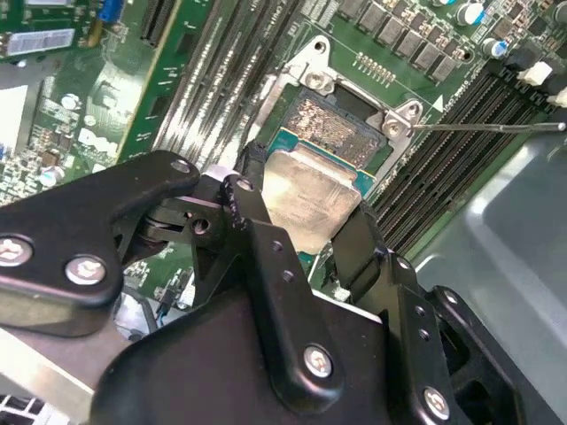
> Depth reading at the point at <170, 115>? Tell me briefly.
Estimated at 17 centimeters.
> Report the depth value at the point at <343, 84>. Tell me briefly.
Around 16 centimeters.
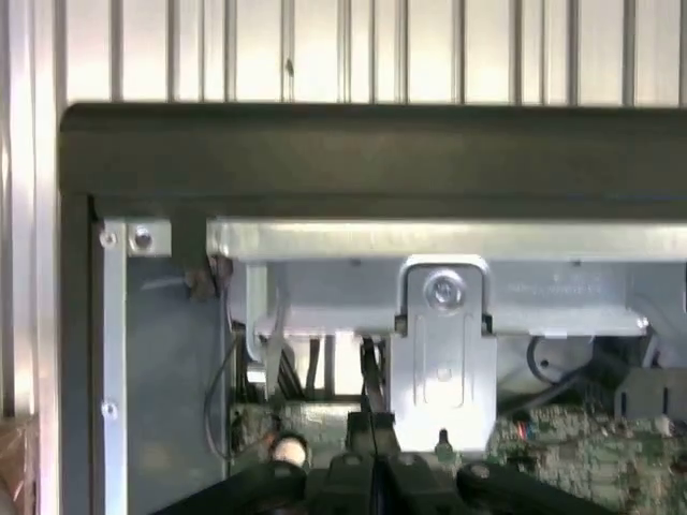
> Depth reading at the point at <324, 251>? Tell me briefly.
Estimated at 12 centimeters.
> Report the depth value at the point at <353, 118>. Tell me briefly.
Around 12 centimeters.
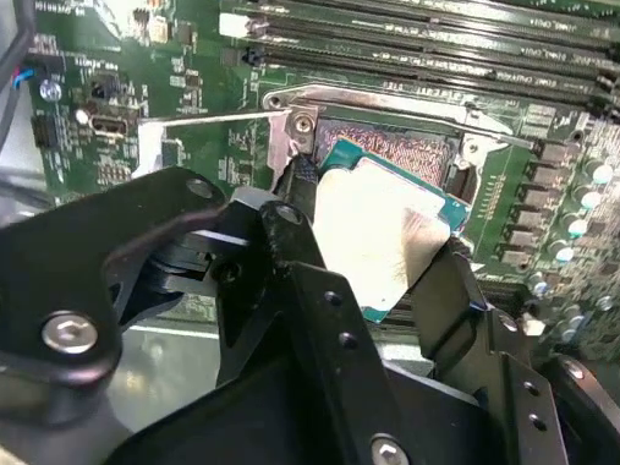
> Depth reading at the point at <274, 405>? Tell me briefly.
Estimated at 7 centimeters.
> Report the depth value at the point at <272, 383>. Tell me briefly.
Around 7 centimeters.
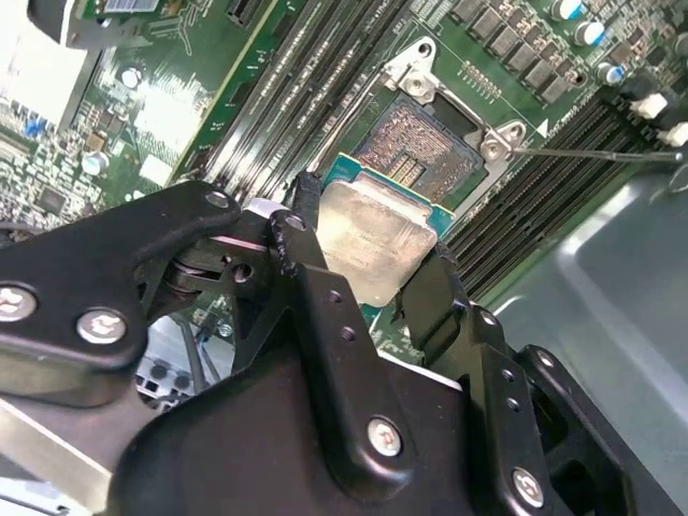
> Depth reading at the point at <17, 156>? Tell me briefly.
Estimated at 20 centimeters.
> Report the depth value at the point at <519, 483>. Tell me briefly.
Around 7 centimeters.
